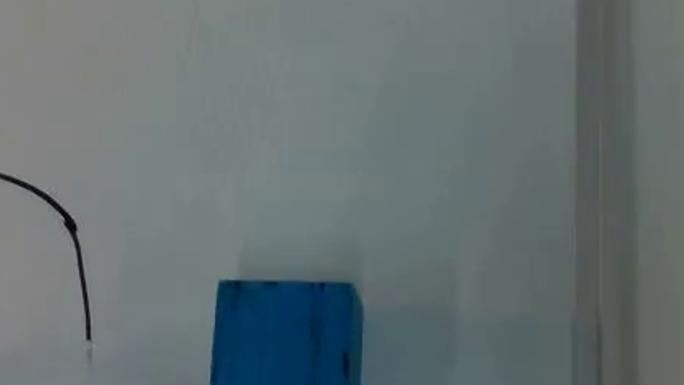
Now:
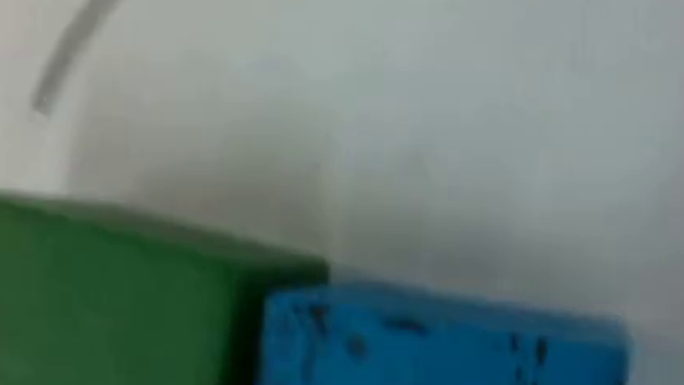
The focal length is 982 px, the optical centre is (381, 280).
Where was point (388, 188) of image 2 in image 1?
out of view
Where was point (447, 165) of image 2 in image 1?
out of view
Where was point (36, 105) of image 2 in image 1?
out of view
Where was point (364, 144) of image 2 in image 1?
out of view
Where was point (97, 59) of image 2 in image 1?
out of view
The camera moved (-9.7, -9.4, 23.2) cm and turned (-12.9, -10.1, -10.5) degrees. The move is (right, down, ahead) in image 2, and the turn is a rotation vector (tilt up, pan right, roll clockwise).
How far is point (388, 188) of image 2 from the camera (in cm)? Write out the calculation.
Same point in image 1: out of view, so can't triangulate
Depth by eye: about 19.1 cm
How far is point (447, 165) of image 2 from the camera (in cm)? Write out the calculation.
Same point in image 1: out of view, so can't triangulate
Depth by eye: about 18.8 cm
